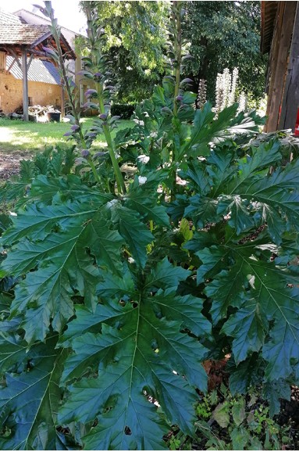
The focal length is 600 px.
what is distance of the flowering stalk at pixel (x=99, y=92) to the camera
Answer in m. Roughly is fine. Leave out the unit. 2.4
